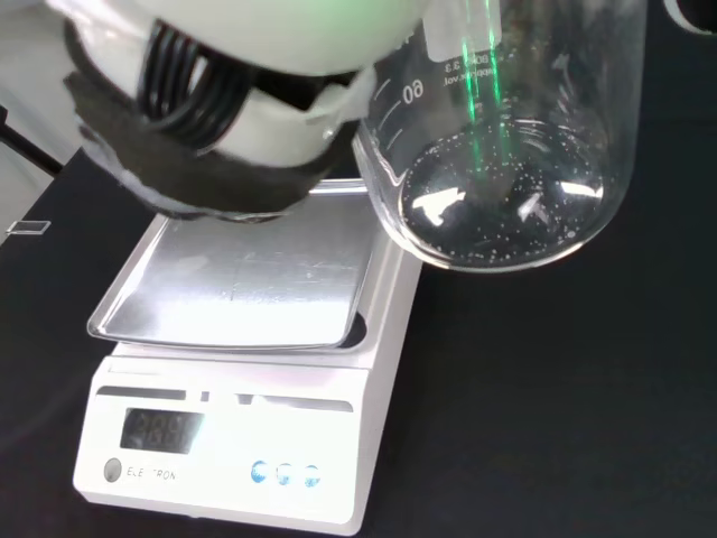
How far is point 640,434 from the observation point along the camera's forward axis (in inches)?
15.77

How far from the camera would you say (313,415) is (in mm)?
407

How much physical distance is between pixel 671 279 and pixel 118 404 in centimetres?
38.0

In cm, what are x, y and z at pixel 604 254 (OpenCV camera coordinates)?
(17.6, -1.1, 50.0)

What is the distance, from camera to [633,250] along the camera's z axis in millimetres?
496

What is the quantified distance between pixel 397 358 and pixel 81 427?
0.235 metres

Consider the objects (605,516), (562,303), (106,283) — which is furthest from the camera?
(106,283)

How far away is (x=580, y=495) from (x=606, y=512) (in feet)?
0.051

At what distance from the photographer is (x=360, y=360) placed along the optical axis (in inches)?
16.56

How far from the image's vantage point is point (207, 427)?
0.425 m

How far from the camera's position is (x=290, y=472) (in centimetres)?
39.9

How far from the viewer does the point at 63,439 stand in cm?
49.3

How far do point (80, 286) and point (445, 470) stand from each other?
377 mm

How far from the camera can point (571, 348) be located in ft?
1.481

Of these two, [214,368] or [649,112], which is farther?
[649,112]

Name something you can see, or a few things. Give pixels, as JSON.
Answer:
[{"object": "beaker", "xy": [510, 147]}]

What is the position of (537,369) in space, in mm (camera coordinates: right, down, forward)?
(114, 65, 446)

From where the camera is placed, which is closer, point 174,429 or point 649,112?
point 174,429
